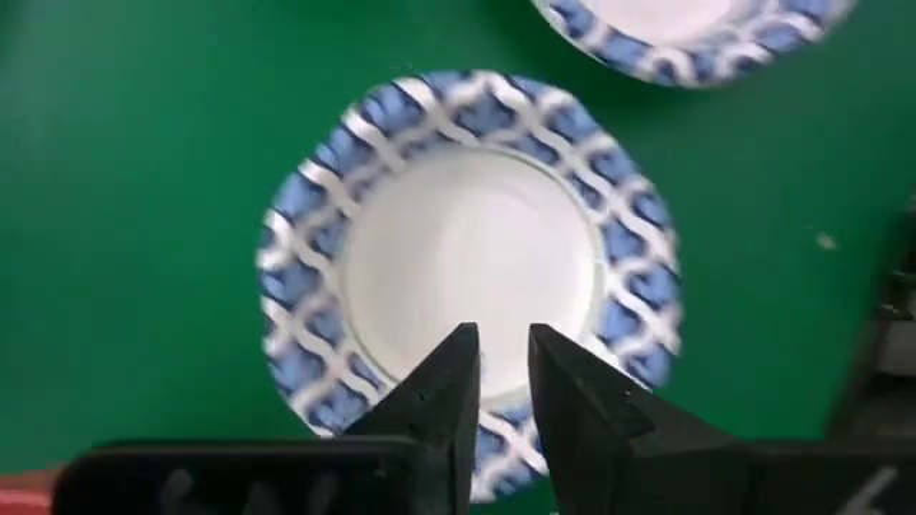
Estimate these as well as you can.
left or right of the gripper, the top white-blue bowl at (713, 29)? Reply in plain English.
To grasp the top white-blue bowl at (713, 29), the jaws have to slide right.
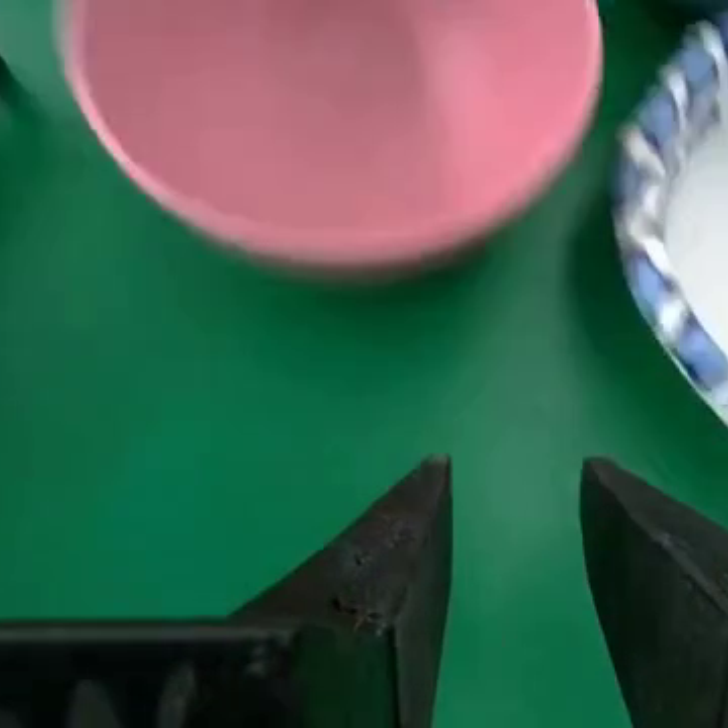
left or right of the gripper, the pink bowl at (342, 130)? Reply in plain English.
To grasp the pink bowl at (342, 130), the jaws have to slide left.
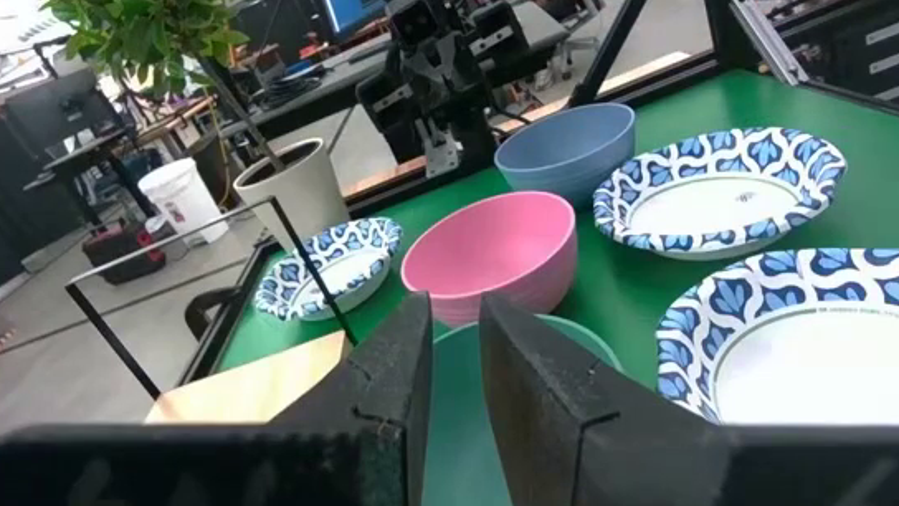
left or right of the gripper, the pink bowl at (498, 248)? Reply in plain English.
To grasp the pink bowl at (498, 248), the jaws have to slide right.
